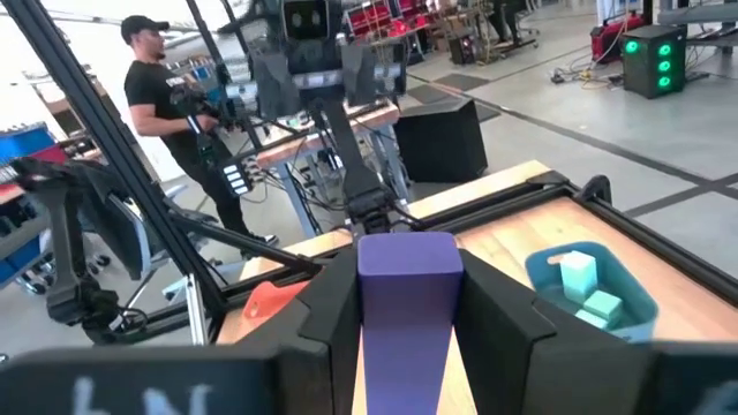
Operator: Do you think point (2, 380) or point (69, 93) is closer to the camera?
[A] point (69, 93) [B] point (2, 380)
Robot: B
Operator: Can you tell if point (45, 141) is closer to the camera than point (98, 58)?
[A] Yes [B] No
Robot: A
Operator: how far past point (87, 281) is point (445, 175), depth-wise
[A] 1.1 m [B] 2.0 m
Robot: B
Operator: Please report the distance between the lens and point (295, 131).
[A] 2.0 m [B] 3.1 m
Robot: A
